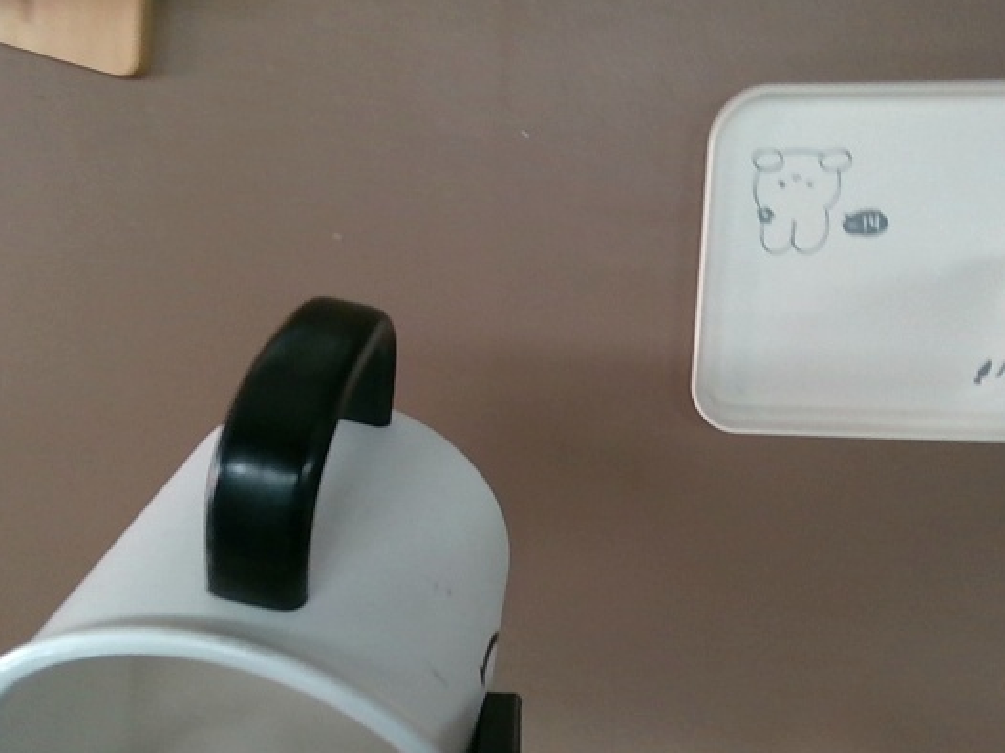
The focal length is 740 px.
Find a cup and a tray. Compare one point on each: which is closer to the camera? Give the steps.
Cup: at (165, 696), depth ≈ 17.4 cm
Tray: at (879, 213), depth ≈ 46.4 cm
Compare the depths: 17.4 < 46.4
Closer: cup
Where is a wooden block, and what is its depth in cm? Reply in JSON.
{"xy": [94, 27], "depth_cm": 47.1}
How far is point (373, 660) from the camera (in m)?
0.121
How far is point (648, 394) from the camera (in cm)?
52.2
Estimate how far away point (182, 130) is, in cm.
49.7
